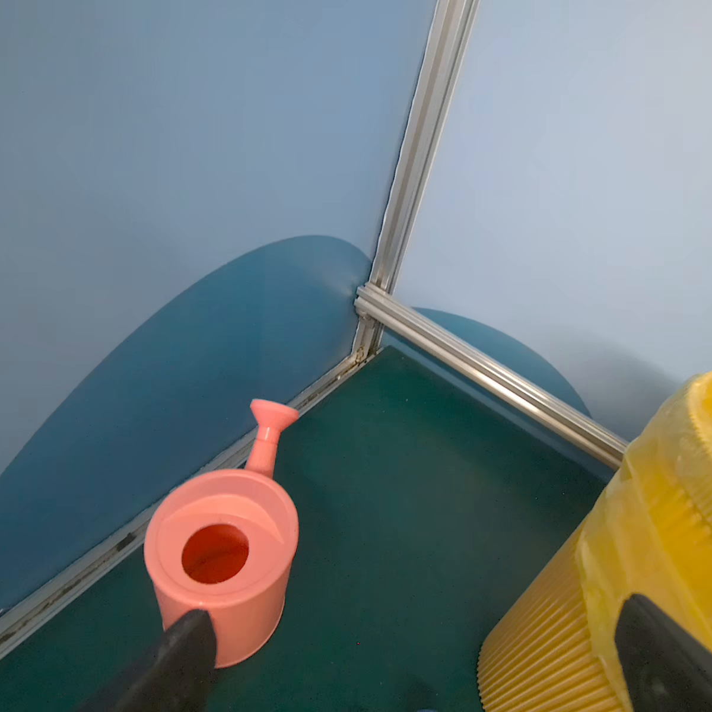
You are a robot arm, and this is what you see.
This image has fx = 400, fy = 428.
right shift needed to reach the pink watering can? No
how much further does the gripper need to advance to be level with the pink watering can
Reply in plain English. The pink watering can lies ahead of the gripper tips, along the gripper axis, by 0.143 m.
